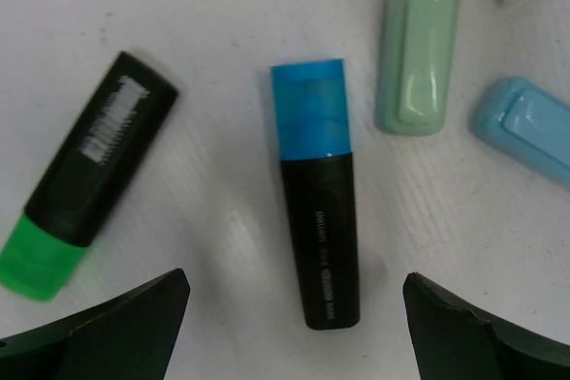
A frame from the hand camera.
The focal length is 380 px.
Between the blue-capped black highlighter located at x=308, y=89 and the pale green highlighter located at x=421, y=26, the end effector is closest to the blue-capped black highlighter.
